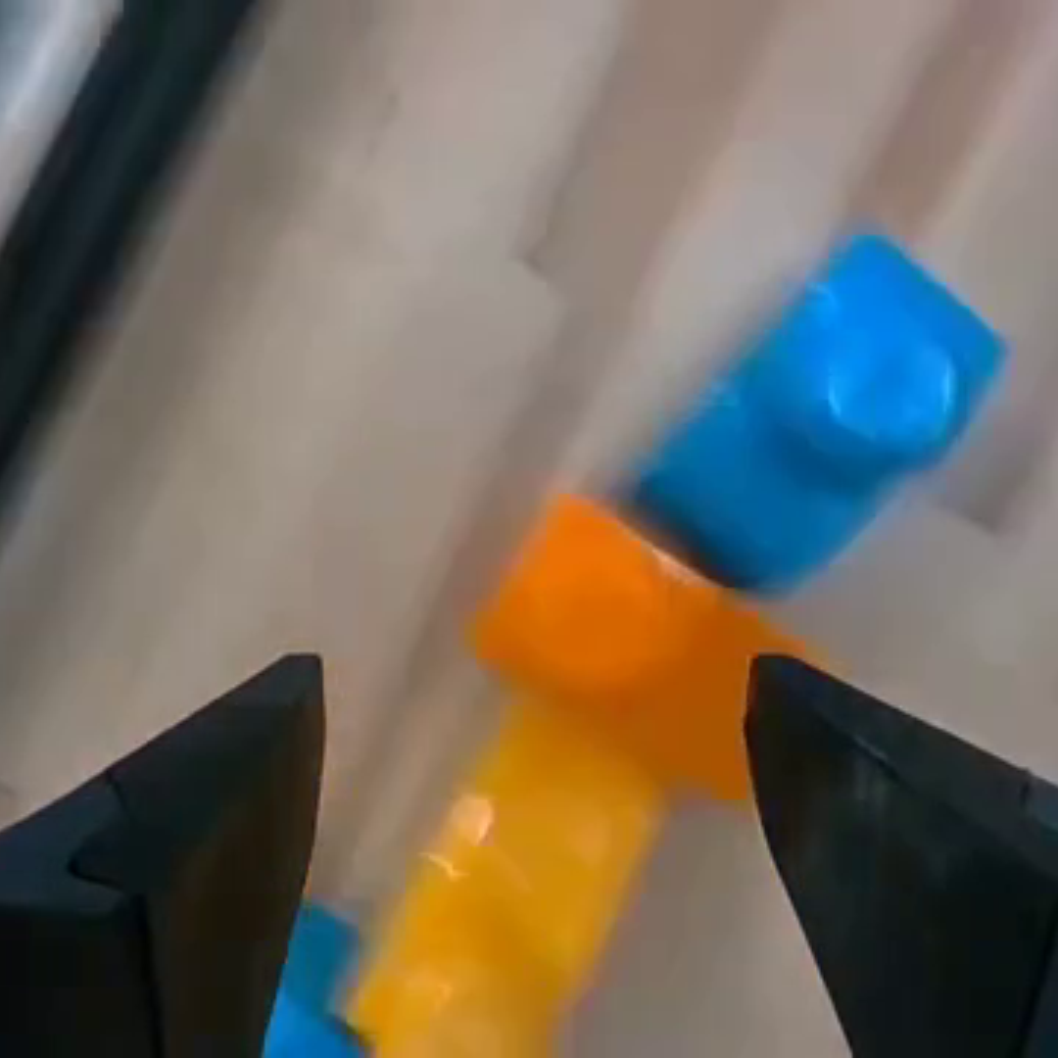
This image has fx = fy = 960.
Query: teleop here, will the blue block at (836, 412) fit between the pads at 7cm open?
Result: yes
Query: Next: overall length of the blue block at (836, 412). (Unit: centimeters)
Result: approximately 5.8cm
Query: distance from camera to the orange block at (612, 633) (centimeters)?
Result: approximately 15.3cm
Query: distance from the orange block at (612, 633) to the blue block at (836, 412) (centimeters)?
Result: approximately 4.8cm
